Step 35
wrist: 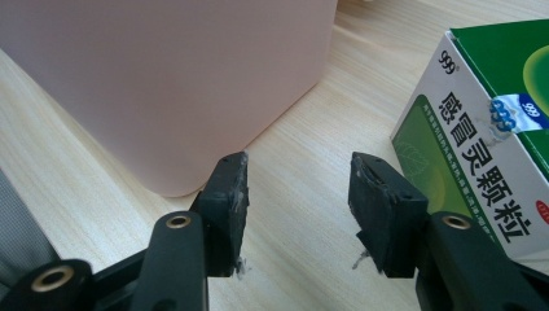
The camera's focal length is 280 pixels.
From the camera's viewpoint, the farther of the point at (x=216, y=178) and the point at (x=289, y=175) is the point at (x=289, y=175).
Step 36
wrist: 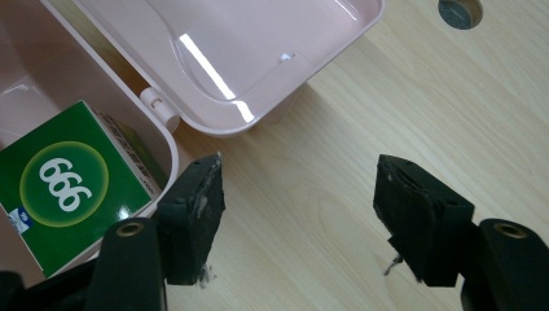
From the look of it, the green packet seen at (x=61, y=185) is 0.18 meters from the camera.
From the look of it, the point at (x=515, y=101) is 0.29 meters from the camera.
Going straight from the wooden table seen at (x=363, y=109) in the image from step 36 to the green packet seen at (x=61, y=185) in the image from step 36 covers 0.25 meters.
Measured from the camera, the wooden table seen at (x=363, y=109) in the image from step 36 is 0.28 meters away.
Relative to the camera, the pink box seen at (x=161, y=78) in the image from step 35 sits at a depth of 0.10 meters.
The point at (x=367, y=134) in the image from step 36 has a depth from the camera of 0.27 meters.
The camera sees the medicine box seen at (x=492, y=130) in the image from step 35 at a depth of 0.10 meters.
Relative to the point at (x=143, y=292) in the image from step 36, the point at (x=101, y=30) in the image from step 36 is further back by 0.10 meters.
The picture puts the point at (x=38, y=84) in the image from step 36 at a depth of 0.26 meters.
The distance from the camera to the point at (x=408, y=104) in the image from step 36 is 0.28 meters.
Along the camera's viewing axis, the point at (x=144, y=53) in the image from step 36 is 0.16 meters out.
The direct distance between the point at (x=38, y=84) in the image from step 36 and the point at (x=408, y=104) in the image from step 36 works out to 0.36 meters.
